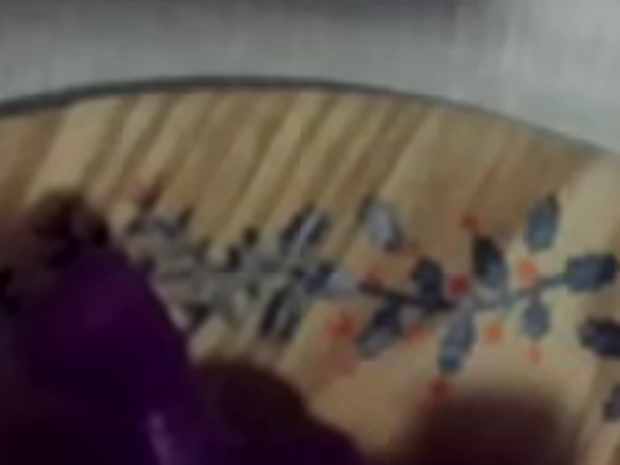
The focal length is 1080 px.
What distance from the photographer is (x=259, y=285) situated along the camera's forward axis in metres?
0.15

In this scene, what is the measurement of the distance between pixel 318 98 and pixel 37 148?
0.04 metres

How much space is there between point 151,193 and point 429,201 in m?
0.04

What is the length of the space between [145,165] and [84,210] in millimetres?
10

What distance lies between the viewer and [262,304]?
5.91 inches

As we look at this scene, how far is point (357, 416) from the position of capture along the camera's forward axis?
0.15 metres

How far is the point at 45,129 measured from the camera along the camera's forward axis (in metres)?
0.14

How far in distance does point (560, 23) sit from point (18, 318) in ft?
0.32

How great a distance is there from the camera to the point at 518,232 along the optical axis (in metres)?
0.15

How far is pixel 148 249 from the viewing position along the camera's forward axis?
14.7 cm

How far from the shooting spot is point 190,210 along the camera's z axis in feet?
0.48

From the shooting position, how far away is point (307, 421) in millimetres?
152

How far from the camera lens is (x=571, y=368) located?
0.518 ft

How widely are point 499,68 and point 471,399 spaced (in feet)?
0.17

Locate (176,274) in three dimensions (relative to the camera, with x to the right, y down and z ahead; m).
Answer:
(-0.018, 0.006, 0.148)

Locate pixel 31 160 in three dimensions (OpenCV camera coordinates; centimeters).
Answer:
(-3.8, -1.0, 14.3)

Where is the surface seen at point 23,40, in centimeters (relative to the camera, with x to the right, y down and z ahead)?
(-4.3, -2.9, 15.6)

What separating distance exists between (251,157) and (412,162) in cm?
2.3
